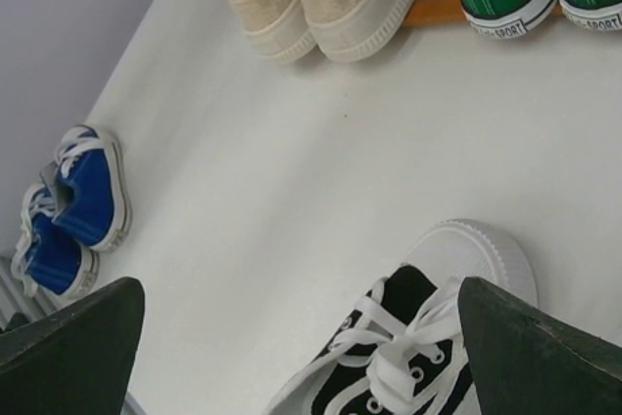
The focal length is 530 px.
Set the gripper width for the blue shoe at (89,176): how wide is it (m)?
0.082
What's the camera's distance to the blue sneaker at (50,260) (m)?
0.624
